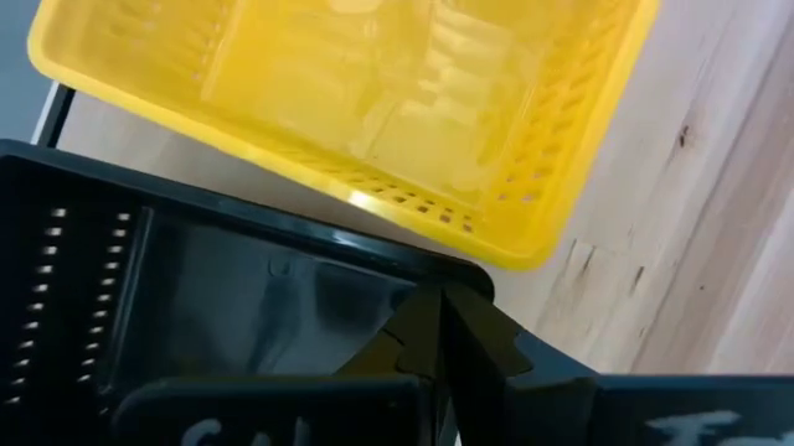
fingertip-to-black basket at (187,297) lateral offset: left 117mm
tool tip to the yellow basket at (374,99) along axis: 117mm
side shift to align with the yellow basket at (374,99): left 24mm
Vertical direction from the gripper axis to the black basket at (187,297) in wrist view: down
